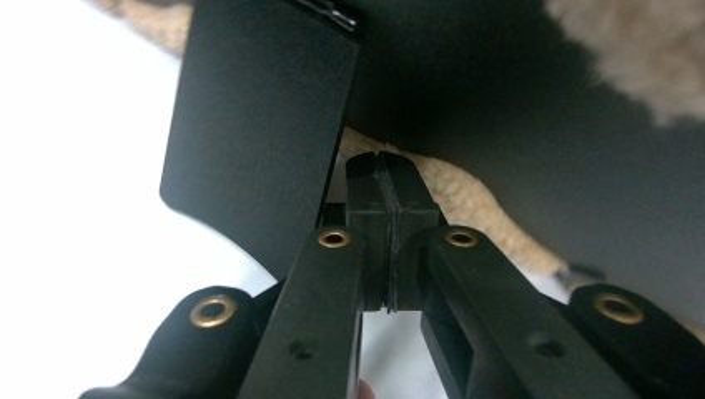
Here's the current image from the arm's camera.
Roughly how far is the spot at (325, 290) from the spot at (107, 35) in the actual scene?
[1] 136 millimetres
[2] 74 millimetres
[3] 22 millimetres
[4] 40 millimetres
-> [1]
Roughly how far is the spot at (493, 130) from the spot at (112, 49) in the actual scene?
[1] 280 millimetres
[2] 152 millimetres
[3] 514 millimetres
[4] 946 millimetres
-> [2]
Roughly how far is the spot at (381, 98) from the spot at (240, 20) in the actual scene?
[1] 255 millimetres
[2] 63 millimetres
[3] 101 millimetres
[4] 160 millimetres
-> [2]
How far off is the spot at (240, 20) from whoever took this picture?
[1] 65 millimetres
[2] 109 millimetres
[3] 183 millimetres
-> [2]
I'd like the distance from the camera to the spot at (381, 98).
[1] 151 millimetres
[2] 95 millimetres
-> [1]
